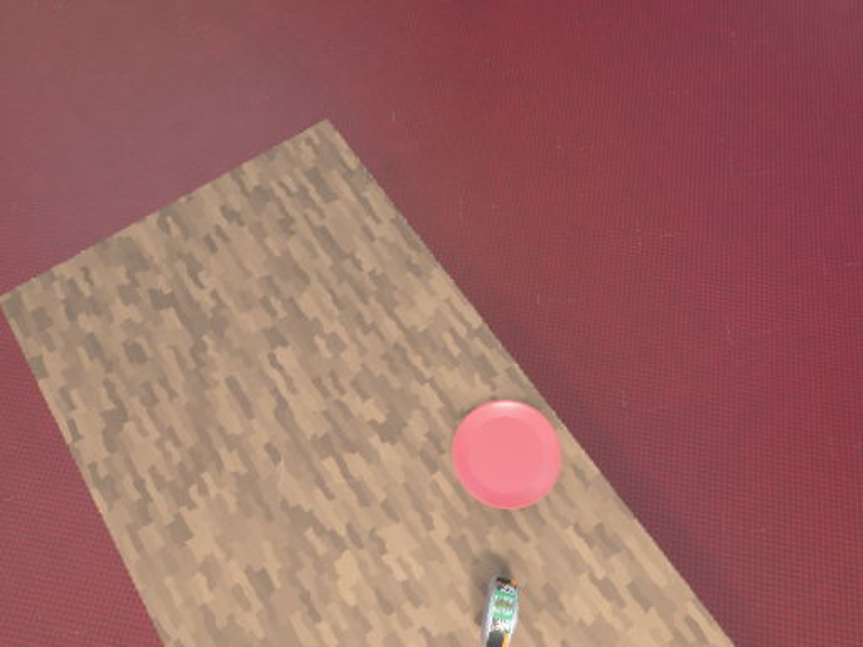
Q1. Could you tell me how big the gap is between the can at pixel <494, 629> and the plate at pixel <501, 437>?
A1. approx. 9 cm

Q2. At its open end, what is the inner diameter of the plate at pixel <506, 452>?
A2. approx. 15 cm

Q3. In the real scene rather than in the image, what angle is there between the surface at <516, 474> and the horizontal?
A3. approx. 0 degrees

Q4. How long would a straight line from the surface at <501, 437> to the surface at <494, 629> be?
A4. approx. 26 cm

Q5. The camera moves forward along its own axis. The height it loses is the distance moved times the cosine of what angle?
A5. approx. 21 degrees

